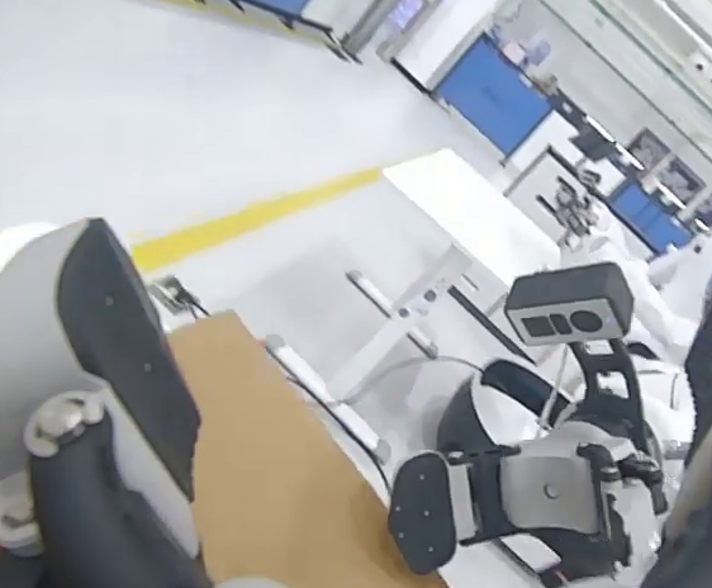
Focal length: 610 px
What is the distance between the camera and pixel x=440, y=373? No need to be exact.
around 243 cm
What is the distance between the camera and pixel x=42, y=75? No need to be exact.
around 214 cm
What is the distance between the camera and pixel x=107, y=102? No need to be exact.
around 232 cm
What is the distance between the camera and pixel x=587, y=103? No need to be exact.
around 830 cm
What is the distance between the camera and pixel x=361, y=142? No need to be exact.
around 428 cm
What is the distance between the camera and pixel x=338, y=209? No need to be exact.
around 306 cm
